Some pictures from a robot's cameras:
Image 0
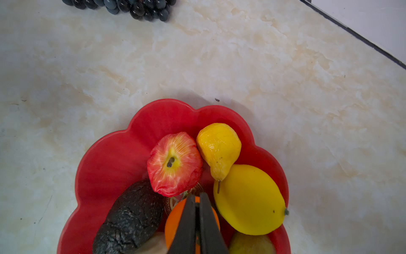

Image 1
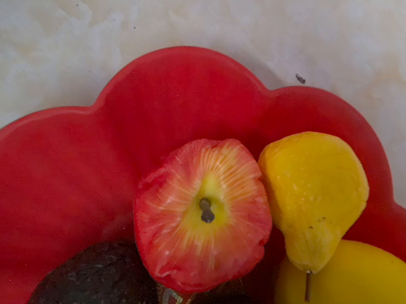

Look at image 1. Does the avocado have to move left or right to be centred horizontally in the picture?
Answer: right
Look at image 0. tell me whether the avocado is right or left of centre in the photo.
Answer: left
